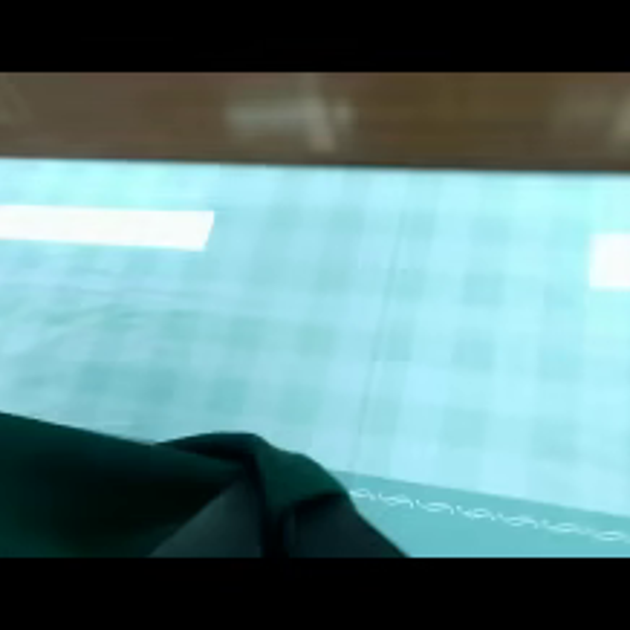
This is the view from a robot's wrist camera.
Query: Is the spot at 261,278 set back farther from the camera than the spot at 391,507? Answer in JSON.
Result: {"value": true}
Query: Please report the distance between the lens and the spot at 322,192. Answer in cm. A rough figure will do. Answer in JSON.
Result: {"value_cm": 79}
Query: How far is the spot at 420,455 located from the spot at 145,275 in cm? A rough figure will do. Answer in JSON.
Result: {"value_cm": 38}
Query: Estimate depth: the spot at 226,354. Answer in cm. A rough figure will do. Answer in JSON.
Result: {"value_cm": 69}
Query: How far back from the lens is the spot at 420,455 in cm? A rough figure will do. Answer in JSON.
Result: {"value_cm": 61}
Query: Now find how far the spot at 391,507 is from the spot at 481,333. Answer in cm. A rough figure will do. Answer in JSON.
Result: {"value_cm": 19}
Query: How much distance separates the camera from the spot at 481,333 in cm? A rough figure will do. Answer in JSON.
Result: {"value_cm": 66}
